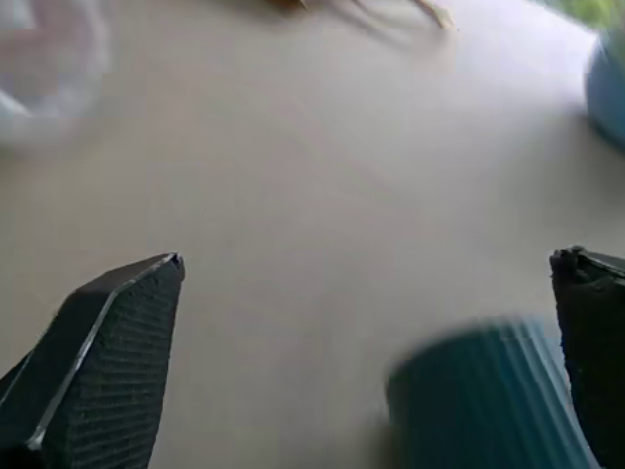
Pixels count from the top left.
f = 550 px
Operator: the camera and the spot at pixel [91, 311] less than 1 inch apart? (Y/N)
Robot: N
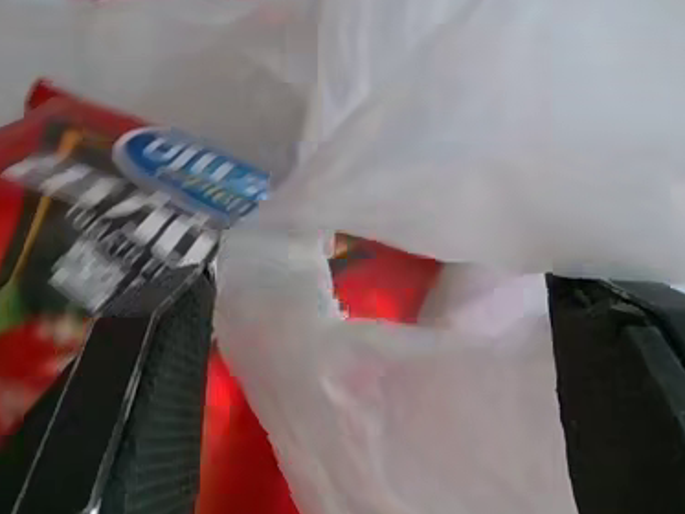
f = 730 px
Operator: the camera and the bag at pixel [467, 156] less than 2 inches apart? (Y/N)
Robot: N
